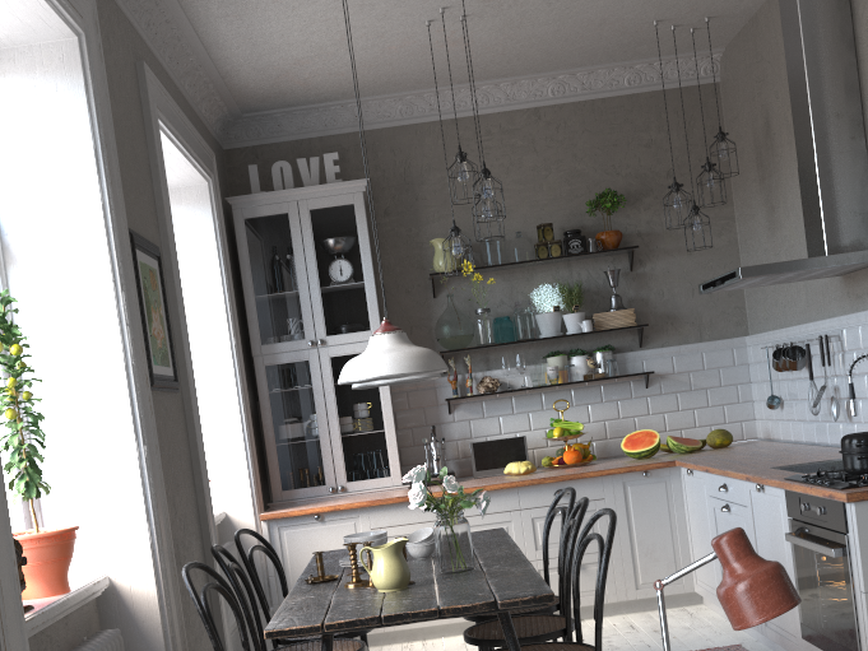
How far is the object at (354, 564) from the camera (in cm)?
411.0
